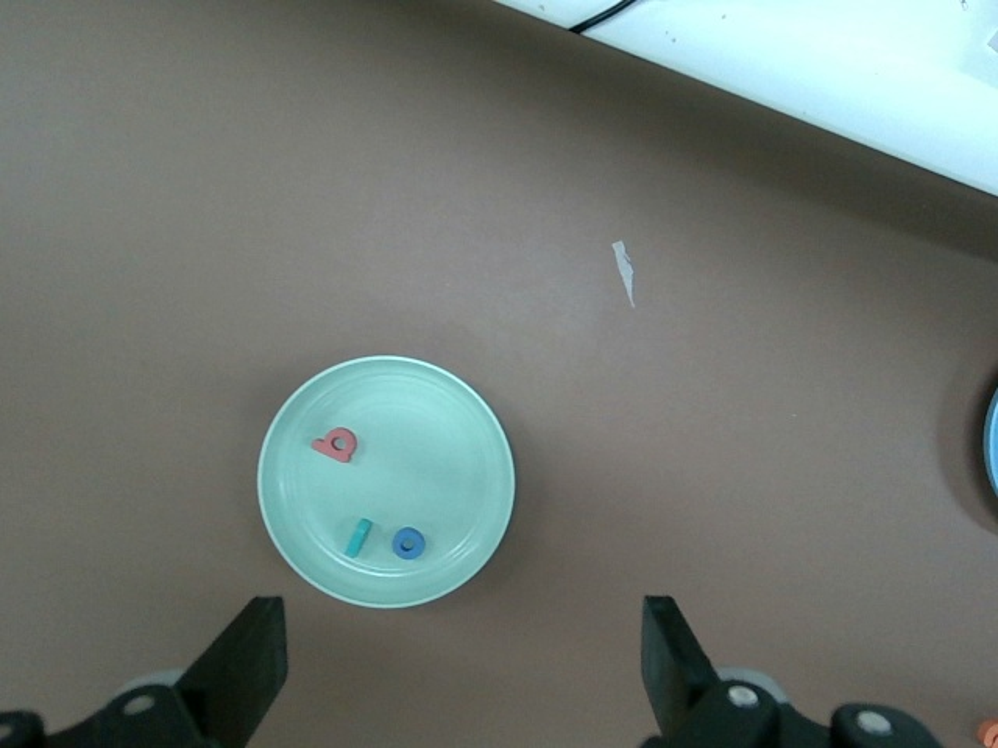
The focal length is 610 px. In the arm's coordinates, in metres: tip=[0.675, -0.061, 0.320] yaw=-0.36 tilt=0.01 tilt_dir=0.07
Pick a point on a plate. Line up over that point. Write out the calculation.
Plate: pixel (423, 452)
Spot straight below the gripper: (486, 427)
Gap right in the picture ≈ -0.051 m
Gap up in the picture ≈ -0.020 m
Picture right, in the arm's axes = (cos(yaw), sin(yaw)) = (cos(-0.36), sin(-0.36)) = (0.936, -0.352)
Picture up, in the arm's axes = (-sin(yaw), cos(yaw)) = (0.352, 0.936)
Move = gap right * picture right + gap up * picture up = -0.051 * (0.936, -0.352) + (-0.020) * (0.352, 0.936) = (-0.055, -0.001) m
Target = tip + move = (0.675, -0.061) + (-0.055, -0.001) = (0.620, -0.062) m
Length of the move = sqrt((-0.055)^2 + (-0.001)^2) = 0.055 m
Lined up before the move (within 0.02 m)? 0.055 >= 0.02, so no
